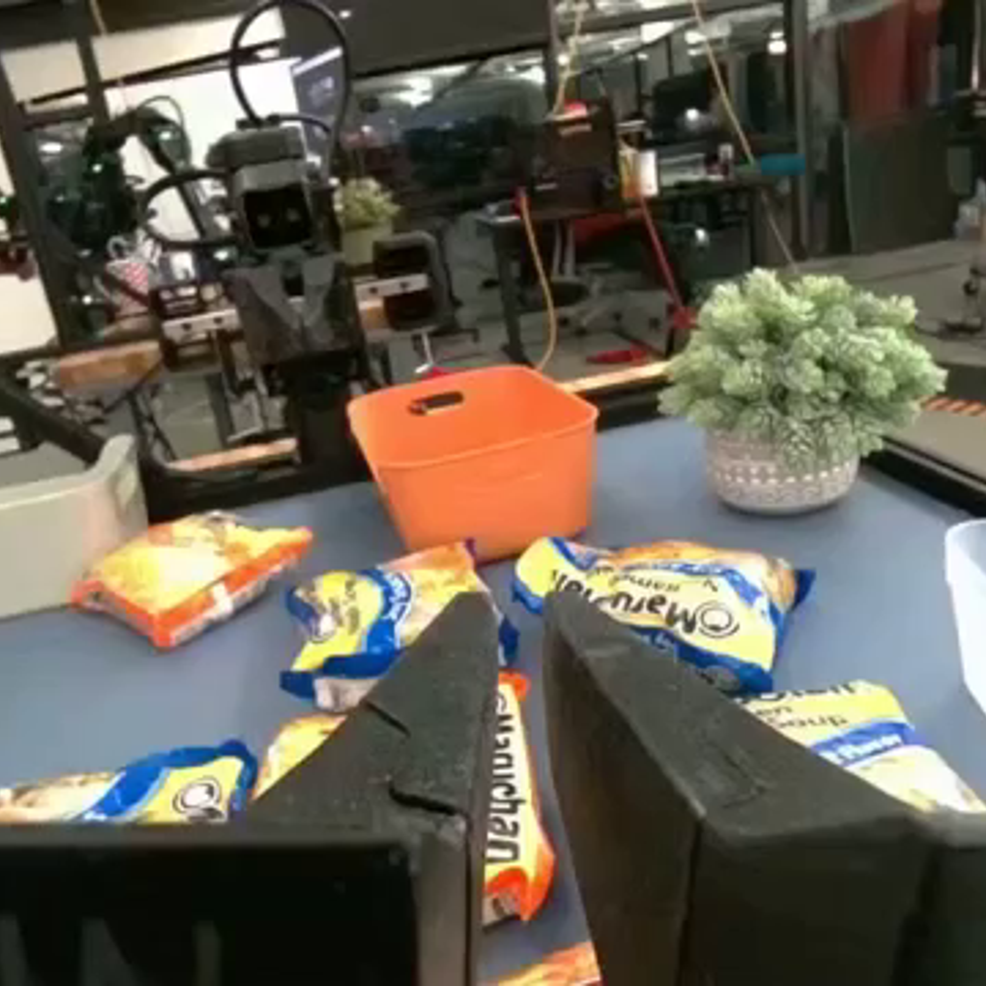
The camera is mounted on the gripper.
Distance from the end of the fingers to the blue-and-yellow noodle packet located at (702, 598), please. A rough figure will do. Answer: Straight-line range from the fingertips to the blue-and-yellow noodle packet located at (702, 598): 31 centimeters.
